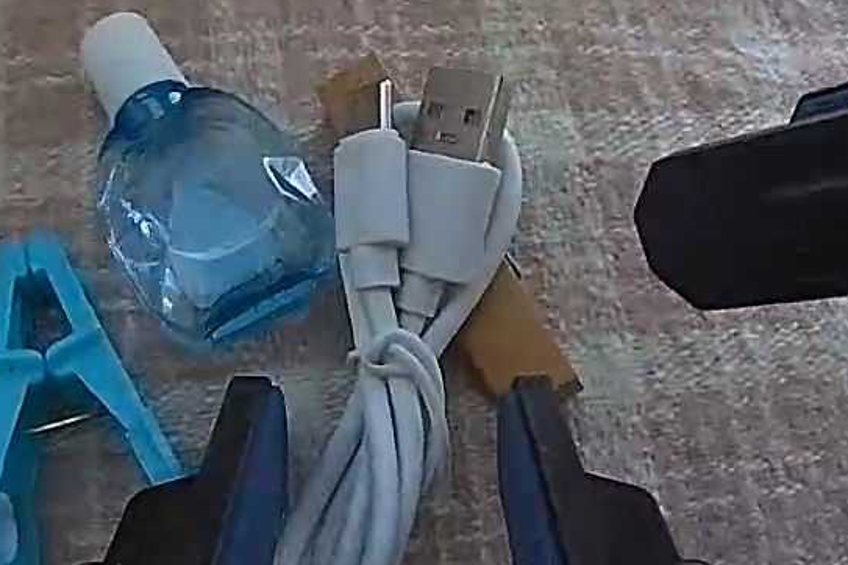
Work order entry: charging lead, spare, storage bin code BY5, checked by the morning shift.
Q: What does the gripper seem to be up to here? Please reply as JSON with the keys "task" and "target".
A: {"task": "reaching to grasp", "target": "bundled white cable"}
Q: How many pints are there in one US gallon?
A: Eight pints
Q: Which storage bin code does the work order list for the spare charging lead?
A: The work order lists storage bin code BY5.
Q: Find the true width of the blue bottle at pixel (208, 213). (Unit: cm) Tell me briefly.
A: For the blue bottle at pixel (208, 213), the width is 2.9 cm.
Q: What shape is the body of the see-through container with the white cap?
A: Rounded, with a flattened base
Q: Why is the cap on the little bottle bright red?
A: The cap on the bottle is actually white, not red.
